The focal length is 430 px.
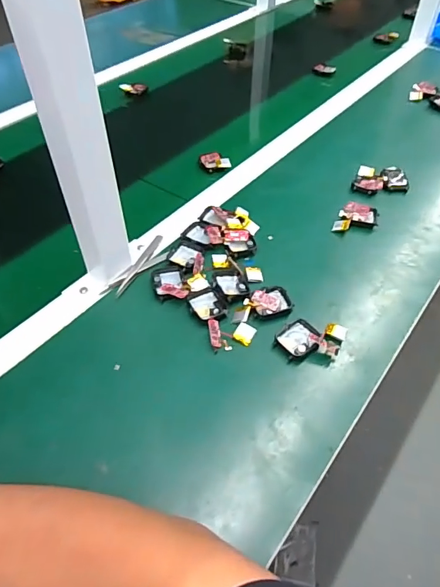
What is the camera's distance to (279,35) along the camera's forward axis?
7.539 feet

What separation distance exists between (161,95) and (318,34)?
1.876 m

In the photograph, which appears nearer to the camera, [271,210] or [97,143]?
[97,143]

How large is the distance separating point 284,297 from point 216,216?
155mm

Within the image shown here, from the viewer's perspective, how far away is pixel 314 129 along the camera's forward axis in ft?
2.494

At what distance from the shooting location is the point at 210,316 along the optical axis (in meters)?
0.466

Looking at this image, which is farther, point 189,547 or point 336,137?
point 336,137

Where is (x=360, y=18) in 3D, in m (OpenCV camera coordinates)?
(0.728, -1.425, 2.244)

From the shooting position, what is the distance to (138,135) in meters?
0.848

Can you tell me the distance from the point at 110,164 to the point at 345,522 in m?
0.920

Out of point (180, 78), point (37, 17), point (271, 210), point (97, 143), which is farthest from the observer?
point (180, 78)

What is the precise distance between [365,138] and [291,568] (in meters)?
0.891

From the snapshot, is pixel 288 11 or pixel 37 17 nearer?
pixel 37 17

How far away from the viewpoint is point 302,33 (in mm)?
2302

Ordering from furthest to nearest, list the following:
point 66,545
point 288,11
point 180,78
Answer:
point 288,11 → point 180,78 → point 66,545

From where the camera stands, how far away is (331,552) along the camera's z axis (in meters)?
0.935

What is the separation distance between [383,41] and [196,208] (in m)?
0.744

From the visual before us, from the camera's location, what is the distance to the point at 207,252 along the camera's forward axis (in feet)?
1.755

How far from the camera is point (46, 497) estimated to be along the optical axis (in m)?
0.300

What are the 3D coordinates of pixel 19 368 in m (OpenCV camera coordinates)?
(-0.196, 0.074, 0.423)

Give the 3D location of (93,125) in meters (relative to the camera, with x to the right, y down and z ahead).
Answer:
(-0.111, -0.147, 0.379)

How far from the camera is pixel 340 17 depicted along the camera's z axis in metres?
2.228

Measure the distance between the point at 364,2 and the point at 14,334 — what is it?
249.0cm
